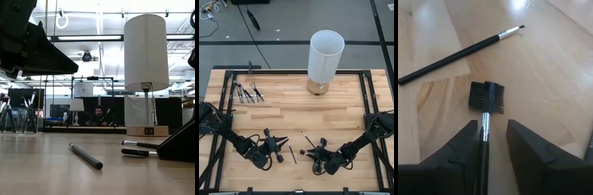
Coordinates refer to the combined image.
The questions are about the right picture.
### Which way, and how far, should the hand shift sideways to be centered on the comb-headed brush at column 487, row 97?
For the comb-headed brush at column 487, row 97: 0.4 centimeters left.

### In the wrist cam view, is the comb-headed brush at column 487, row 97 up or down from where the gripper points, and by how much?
A correction of 1.3 centimeters up.

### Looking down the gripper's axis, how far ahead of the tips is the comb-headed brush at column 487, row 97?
2.0 centimeters in the pointing direction.

